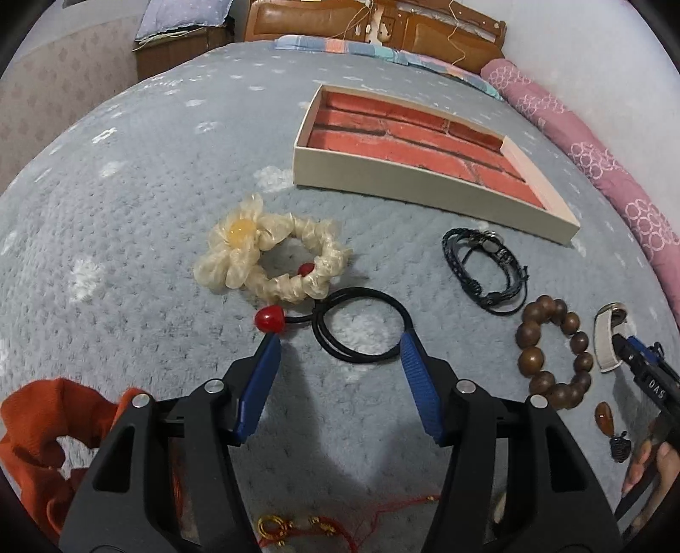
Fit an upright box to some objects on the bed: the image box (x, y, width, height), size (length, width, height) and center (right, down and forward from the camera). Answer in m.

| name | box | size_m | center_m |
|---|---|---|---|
| cream flower scrunchie | [193, 194, 159, 109] | [0.087, 0.054, 0.025] | [-0.040, -0.014, 0.145] |

